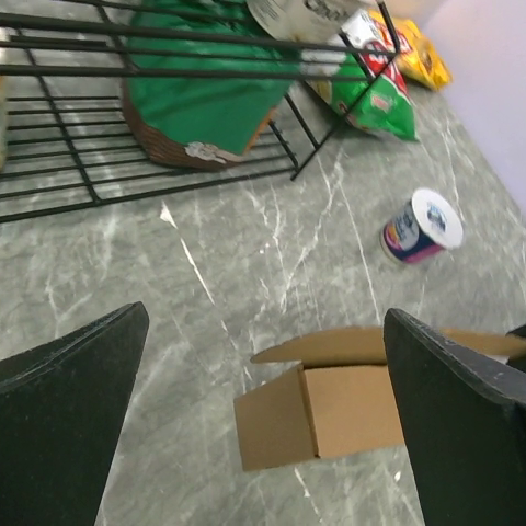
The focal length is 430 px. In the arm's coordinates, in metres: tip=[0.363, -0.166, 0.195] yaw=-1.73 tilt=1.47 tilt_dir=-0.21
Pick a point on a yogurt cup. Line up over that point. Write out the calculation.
Yogurt cup: at (426, 229)
Spot straight below the gripper: (141, 421)
Gap right in the image ~ 0.230 m
Gap up in the image ~ 0.200 m
Image right, in the arm's axes = (cos(yaw), sin(yaw)) = (cos(-1.73), sin(-1.73)) = (-0.159, -0.987)
Image up, in the arm's axes = (-sin(yaw), cos(yaw)) = (0.987, -0.159)
Move = gap right * image right + gap up * image up = 0.230 * (-0.159, -0.987) + 0.200 * (0.987, -0.159) = (0.161, -0.259) m
New position = tip + move = (0.363, -0.166) + (0.161, -0.259) = (0.524, -0.425) m
Length of the move = sqrt(0.161**2 + (-0.259)**2) = 0.305 m
Lined up already (within 0.02 m)? 0.305 >= 0.02, so no
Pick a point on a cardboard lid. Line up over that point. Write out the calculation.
Cardboard lid: at (349, 345)
Spot straight below the gripper: (141, 421)
Gap right in the image ~ 0.084 m
Gap up in the image ~ 0.029 m
Image right, in the arm's axes = (cos(yaw), sin(yaw)) = (cos(-1.73), sin(-1.73)) = (-0.159, -0.987)
Image up, in the arm's axes = (-sin(yaw), cos(yaw)) = (0.987, -0.159)
Move = gap right * image right + gap up * image up = 0.084 * (-0.159, -0.987) + 0.029 * (0.987, -0.159) = (0.015, -0.088) m
New position = tip + move = (0.363, -0.166) + (0.015, -0.088) = (0.378, -0.254) m
Length of the move = sqrt(0.015**2 + (-0.088)**2) = 0.089 m
Lined up already (within 0.02 m)? 0.089 >= 0.02, so no
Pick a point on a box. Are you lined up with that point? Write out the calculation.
Box: at (329, 408)
Spot straight below the gripper: (141, 421)
Gap right in the image ~ 0.087 m
Gap up in the image ~ 0.001 m
Image right, in the arm's axes = (cos(yaw), sin(yaw)) = (cos(-1.73), sin(-1.73)) = (-0.159, -0.987)
Image up, in the arm's axes = (-sin(yaw), cos(yaw)) = (0.987, -0.159)
Move = gap right * image right + gap up * image up = 0.087 * (-0.159, -0.987) + 0.001 * (0.987, -0.159) = (-0.013, -0.086) m
New position = tip + move = (0.363, -0.166) + (-0.013, -0.086) = (0.350, -0.252) m
Length of the move = sqrt((-0.013)**2 + (-0.086)**2) = 0.087 m
Lined up (within 0.02 m)? 0.087 >= 0.02, so no
